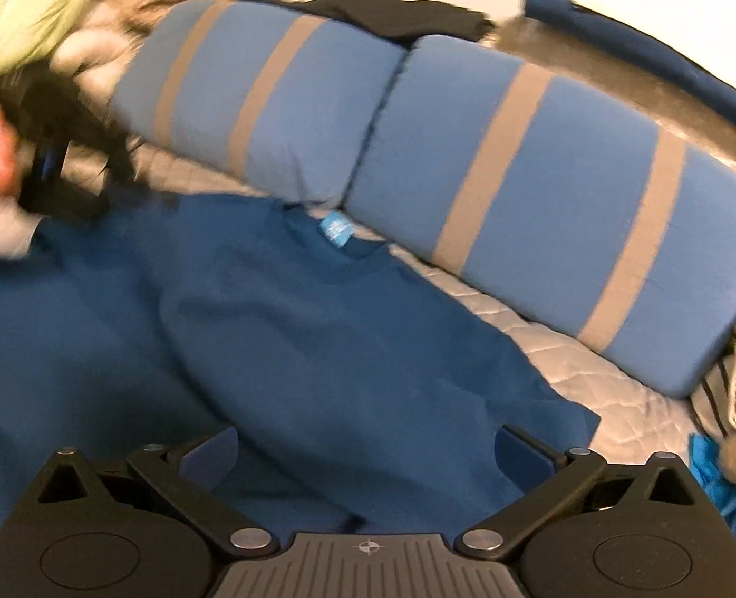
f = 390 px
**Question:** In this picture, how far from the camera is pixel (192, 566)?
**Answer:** 4.5 cm

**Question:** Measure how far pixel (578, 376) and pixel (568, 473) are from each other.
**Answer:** 36.9 cm

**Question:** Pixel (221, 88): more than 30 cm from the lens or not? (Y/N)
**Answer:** Y

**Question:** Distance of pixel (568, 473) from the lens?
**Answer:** 7.5 cm

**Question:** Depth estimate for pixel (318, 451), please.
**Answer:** 25.1 cm

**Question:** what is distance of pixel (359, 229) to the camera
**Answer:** 56.8 cm

